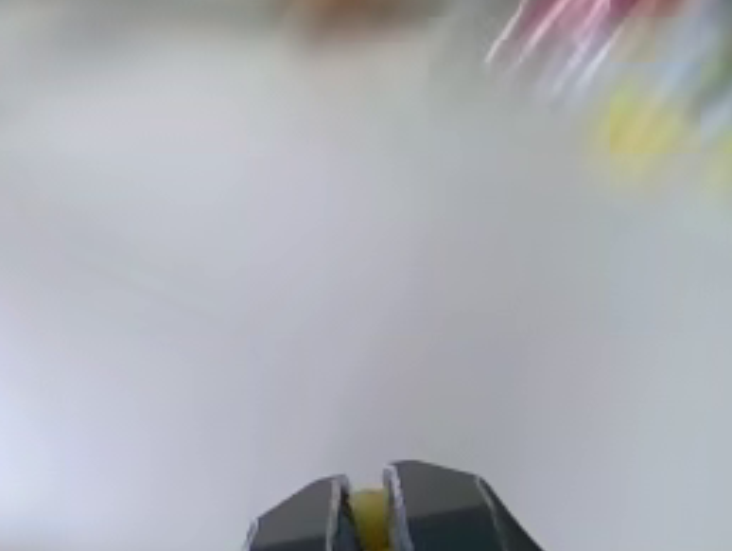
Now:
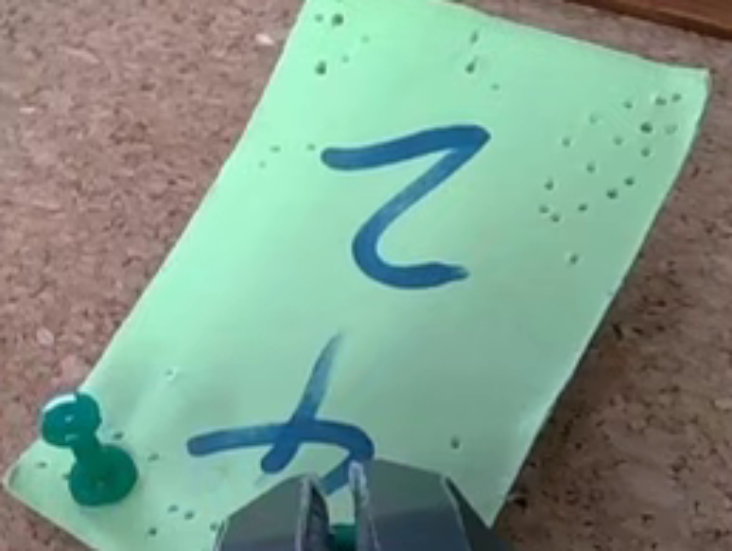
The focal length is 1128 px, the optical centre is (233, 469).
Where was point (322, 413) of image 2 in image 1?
out of view
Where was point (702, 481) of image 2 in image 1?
out of view
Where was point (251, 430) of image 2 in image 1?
out of view
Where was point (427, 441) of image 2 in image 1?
out of view
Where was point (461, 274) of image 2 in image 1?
out of view
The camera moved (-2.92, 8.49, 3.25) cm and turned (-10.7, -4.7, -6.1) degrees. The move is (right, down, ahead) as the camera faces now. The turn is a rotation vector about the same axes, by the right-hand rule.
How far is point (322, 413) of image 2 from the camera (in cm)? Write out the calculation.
Same point in image 1: out of view, so can't triangulate
Depth ≈ 12.2 cm
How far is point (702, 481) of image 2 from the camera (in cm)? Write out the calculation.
Same point in image 1: out of view, so can't triangulate
Depth ≈ 12.4 cm
